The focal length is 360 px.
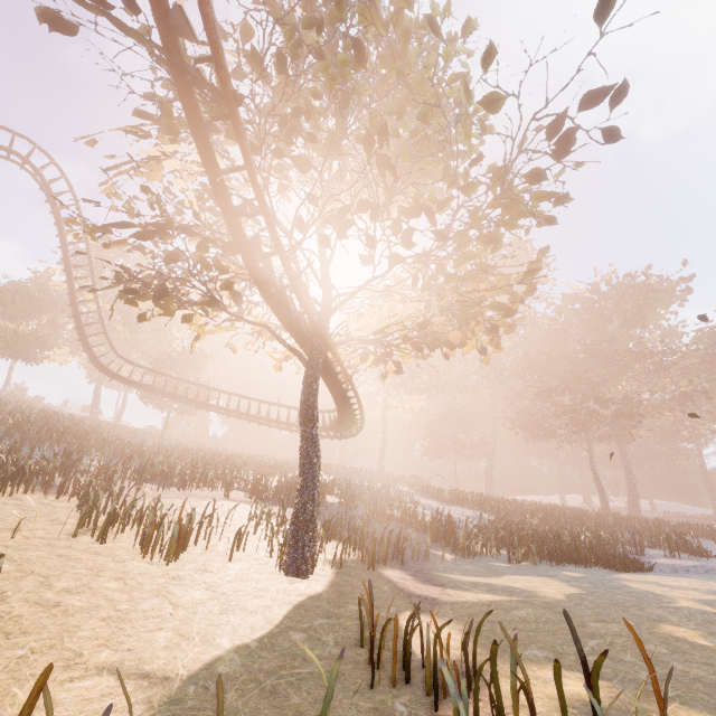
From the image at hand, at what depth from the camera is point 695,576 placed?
1307 centimetres

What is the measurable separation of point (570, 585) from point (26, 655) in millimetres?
12831

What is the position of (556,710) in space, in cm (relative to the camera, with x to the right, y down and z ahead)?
(246, 438, 444)

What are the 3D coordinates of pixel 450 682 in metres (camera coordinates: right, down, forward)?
(0.92, 3.24, 3.57)

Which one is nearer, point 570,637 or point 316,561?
point 570,637

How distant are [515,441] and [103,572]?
7281cm

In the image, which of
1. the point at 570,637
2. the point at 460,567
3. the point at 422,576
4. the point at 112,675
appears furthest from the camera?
the point at 460,567

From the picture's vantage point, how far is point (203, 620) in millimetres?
6199

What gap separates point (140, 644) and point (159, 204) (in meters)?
9.30

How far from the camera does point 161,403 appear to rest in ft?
128

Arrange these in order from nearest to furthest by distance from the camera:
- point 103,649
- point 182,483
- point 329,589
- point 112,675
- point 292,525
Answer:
point 112,675 → point 103,649 → point 329,589 → point 292,525 → point 182,483

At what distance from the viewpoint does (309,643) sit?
19.4ft

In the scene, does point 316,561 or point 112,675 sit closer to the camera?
point 112,675

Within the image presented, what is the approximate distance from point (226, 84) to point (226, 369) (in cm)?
6231

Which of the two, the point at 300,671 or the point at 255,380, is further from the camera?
the point at 255,380

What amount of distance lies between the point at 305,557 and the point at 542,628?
538cm

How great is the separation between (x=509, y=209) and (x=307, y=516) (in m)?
10.7

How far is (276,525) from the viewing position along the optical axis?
43.4ft

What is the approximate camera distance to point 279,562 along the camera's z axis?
30.5ft

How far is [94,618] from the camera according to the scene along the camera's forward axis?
18.9ft

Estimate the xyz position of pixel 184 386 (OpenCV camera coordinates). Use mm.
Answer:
(-18876, 3095, 38844)

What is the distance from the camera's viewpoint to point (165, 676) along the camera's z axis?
182 inches

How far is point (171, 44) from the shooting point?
7.25 meters
